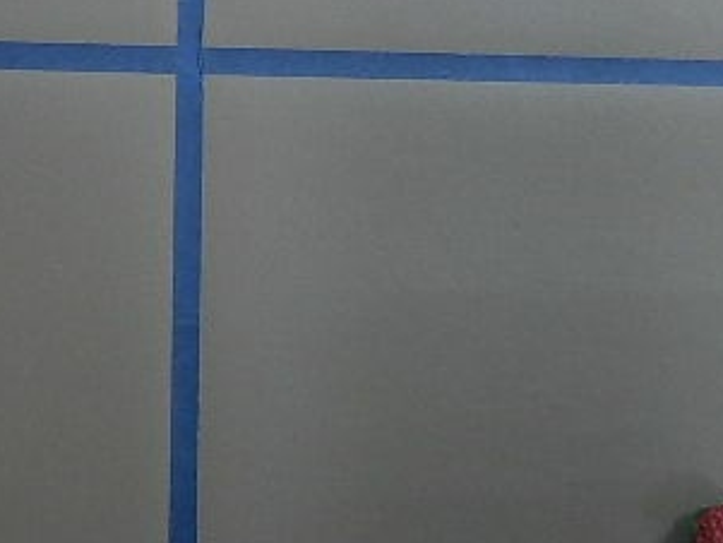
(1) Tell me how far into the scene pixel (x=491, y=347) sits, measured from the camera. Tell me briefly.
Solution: The distance between the lens and pixel (x=491, y=347) is 41.6 centimeters.
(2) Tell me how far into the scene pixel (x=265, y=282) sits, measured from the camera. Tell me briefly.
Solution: The distance between the lens and pixel (x=265, y=282) is 39.9 centimeters.
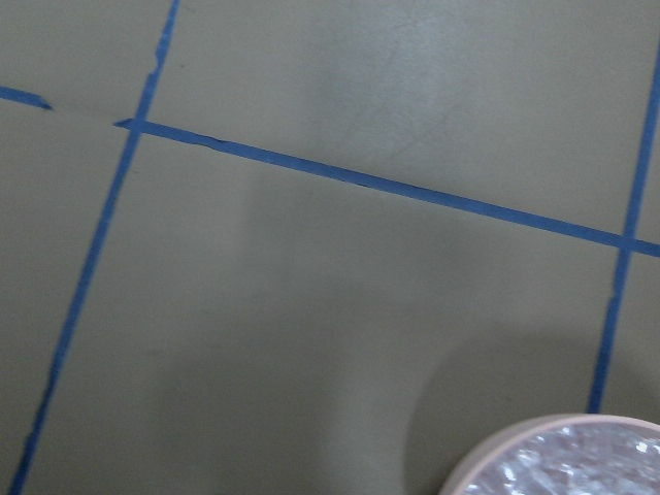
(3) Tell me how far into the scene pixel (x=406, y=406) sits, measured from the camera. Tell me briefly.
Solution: The distance between the lens and pixel (x=406, y=406) is 36.1 centimeters.
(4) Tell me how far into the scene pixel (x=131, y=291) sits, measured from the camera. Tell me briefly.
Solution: The distance between the lens and pixel (x=131, y=291) is 37.2 centimeters.
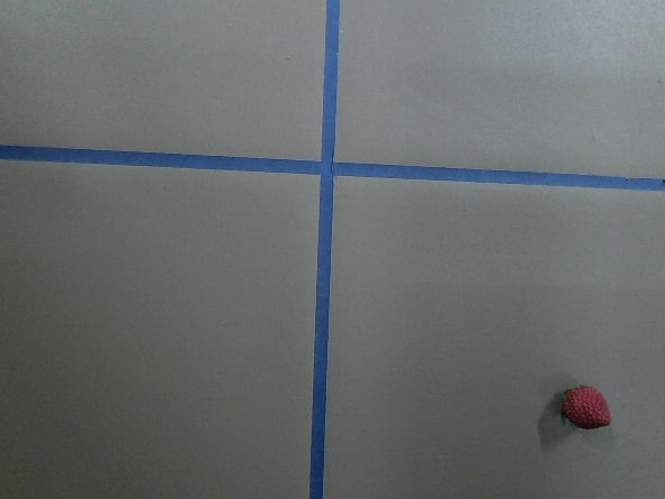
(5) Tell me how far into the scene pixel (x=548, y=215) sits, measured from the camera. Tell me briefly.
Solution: The distance between the lens and pixel (x=548, y=215) is 39.7 centimeters.
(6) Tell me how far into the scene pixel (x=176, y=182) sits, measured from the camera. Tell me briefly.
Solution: The distance between the lens and pixel (x=176, y=182) is 37.6 centimeters.
